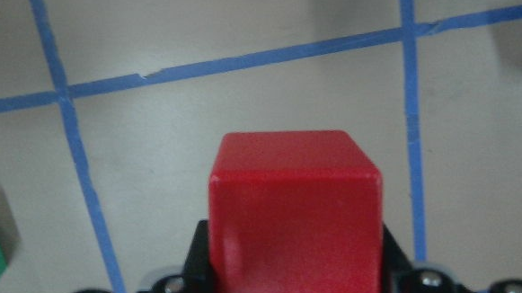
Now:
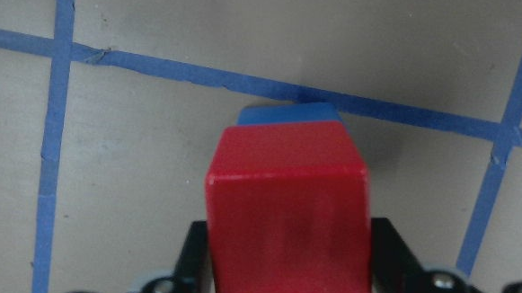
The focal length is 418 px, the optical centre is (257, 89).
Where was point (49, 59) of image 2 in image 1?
[401, 42]
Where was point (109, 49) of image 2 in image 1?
[442, 19]
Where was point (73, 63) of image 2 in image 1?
[417, 38]
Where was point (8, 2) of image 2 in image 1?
[363, 11]
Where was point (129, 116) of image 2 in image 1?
[465, 61]
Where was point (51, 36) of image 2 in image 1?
[399, 24]
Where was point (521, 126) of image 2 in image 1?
out of view
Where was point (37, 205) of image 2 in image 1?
[407, 151]
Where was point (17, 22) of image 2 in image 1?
[372, 23]
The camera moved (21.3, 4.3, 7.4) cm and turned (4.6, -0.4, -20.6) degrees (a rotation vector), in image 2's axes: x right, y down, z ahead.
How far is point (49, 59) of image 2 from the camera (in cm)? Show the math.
Match in image 1: (401, 42)
Lens distortion: small
Without the rotation = (401, 42) rotated by (-4.6, 0.4, 20.6) degrees = (405, 129)
Disparity in x = 405 - 49 = 356 px
Pixels from centre = 405 - 257 = 148 px
Depth = (focal length * move right - pixels from centre * move ahead) / disparity = (418 * 21.3 - 148 * 7.4) / 356 = (8903.4 - 1095.2) / 356 = 7808.2 / 356 = 21.9 cm
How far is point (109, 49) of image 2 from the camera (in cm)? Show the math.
Match in image 1: (442, 19)
Lens distortion: small
Without the rotation = (442, 19) rotated by (-4.6, 0.4, 20.6) degrees = (452, 122)
Disparity in x = 452 - 109 = 343 px
Pixels from centre = 452 - 257 = 195 px
Depth = (focal length * move right - pixels from centre * move ahead) / disparity = (418 * 21.3 - 195 * 7.4) / 343 = (8903.4 - 1443) / 343 = 7460.4 / 343 = 21.8 cm
